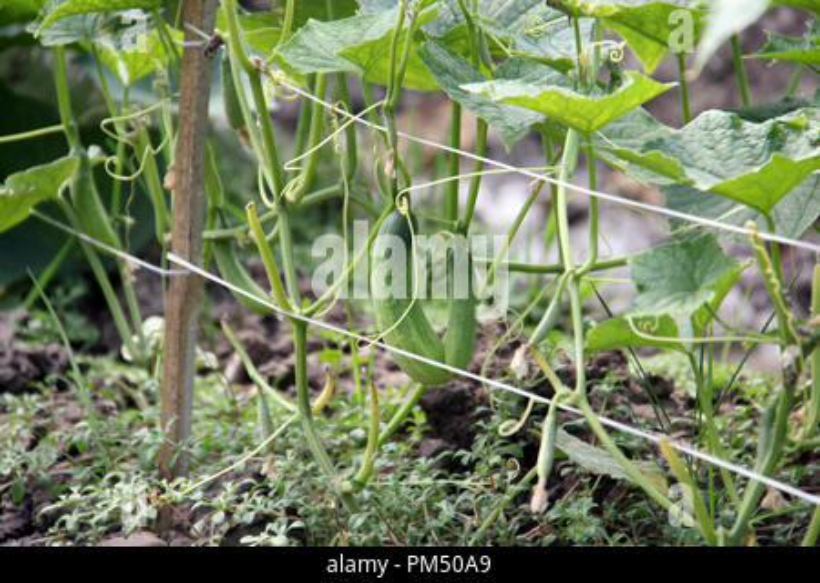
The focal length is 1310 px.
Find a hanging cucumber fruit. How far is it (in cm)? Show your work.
Position in the image: (410, 312)
Opposite edges: (383, 223), (449, 378)
Size in pixels = √((449 − 383)² + (378 − 223)²) = 168 px
True size ≈ 12.6 cm
Distance from the camera = focal length × true size / size in pixels = 1310 × 12.6 / 168 = 98.2 cm
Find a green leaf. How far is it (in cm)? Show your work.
Position in the image: (563, 97)
Opposite edges: (463, 86), (669, 88)
Size in pixels = √((669 − 463)² + (88 − 86)²) = 206 px
True size ≈ 12.9 cm
Distance from the camera = focal length × true size / size in pixels = 1310 × 12.9 / 206 = 82.0 cm
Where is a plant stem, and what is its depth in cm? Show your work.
Position in the image: (308, 414)
Opposite edges: (294, 323), (350, 511)
Size in pixels = √((350 − 294)² + (511 − 323)²) = 196 px
True size ≈ 14.3 cm
Distance from the camera = focal length × true size / size in pixels = 1310 × 14.3 / 196 = 95.6 cm
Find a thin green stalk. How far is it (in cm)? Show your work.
Position in the image: (101, 210)
Opposite edges: (53, 50), (137, 359)
Size in pixels = √((137 − 53)² + (359 − 50)²) = 320 px
True size ≈ 29.2 cm
Distance from the camera = focal length × true size / size in pixels = 1310 × 29.2 / 320 = 119.5 cm
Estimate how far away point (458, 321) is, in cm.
99.4
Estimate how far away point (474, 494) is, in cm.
101.4
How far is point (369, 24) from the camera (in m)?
0.926
